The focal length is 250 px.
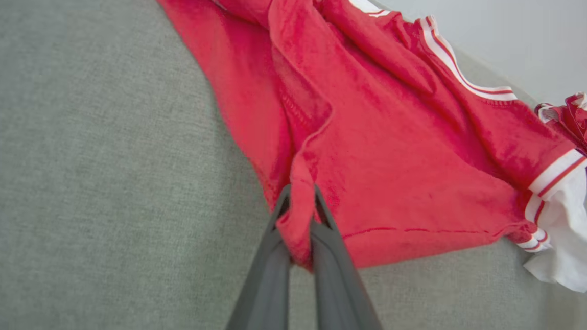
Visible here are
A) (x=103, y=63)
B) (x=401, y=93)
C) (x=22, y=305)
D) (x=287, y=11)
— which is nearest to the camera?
(x=22, y=305)

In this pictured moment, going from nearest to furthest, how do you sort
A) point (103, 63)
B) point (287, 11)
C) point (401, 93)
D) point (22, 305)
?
1. point (22, 305)
2. point (103, 63)
3. point (287, 11)
4. point (401, 93)

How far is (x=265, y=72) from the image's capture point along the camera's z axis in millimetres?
166

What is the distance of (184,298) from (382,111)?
0.183 meters

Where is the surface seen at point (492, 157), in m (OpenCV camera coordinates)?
(0.182, -0.007, 0.225)

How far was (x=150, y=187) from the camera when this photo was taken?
0.135m

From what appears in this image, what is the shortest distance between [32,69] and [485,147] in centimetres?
33.2

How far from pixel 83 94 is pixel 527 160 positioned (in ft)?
1.078

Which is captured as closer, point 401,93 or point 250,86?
point 250,86

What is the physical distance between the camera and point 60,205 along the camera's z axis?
0.120 meters

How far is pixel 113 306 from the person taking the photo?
0.123m

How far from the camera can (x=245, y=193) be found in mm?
149

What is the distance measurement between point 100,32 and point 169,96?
2.30 inches

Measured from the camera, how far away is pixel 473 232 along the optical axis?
0.191 m

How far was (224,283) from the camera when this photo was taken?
14.1 cm

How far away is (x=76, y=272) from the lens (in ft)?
0.390

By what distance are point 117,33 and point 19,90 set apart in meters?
0.061

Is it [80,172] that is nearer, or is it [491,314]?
[80,172]

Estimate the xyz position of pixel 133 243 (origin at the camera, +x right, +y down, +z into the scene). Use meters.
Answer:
(-0.082, 0.040, 0.129)

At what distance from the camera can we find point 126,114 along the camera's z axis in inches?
5.37

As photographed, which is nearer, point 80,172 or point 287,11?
point 80,172

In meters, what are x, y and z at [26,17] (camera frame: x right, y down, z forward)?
(-0.154, -0.085, 0.132)

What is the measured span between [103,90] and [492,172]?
31.0 cm
